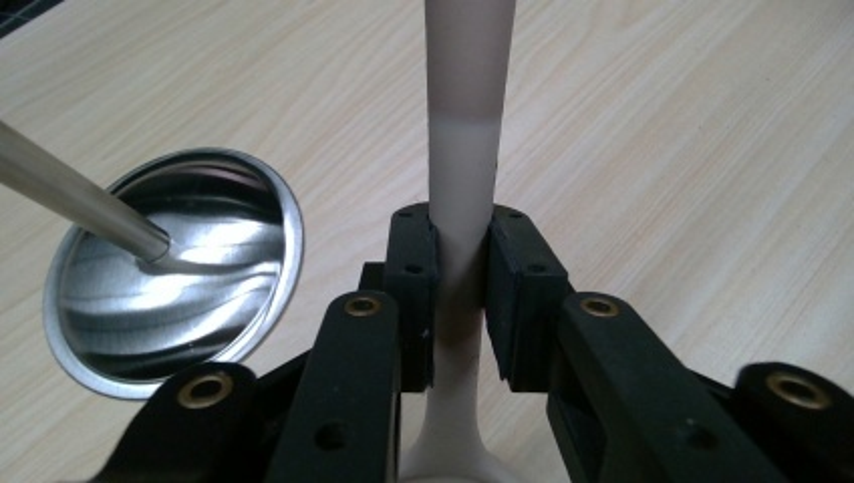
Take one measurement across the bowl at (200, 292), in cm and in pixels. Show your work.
Real size ≈ 14.7 cm
Edge pixels: (46, 320), (300, 219)
Apparent size = √((300 − 46)² + (320 − 219)²) = 273 px
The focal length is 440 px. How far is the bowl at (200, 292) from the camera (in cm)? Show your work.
Distance = focal length × real size / apparent size = 440 × 14.7 / 273 = 23.7 cm
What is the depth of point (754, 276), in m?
0.211
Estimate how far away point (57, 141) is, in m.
0.293
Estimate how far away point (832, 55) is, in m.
0.259
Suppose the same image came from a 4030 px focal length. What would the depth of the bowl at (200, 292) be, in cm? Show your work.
Distance = focal length × real size / apparent size = 4030 × 14.7 / 273 = 217.0 cm
